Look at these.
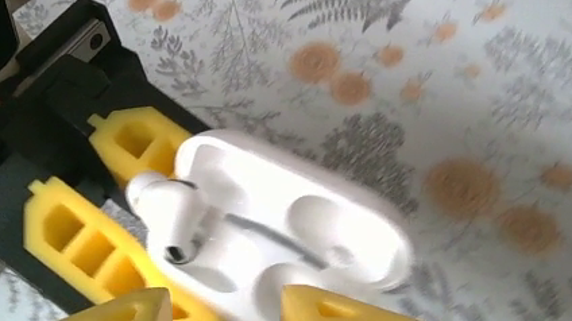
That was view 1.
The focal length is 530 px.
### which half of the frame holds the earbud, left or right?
left

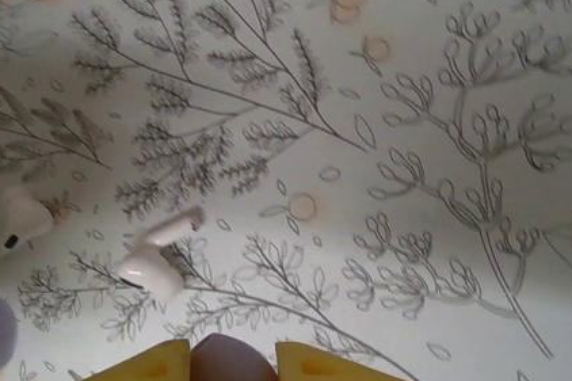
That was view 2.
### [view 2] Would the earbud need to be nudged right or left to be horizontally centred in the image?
right

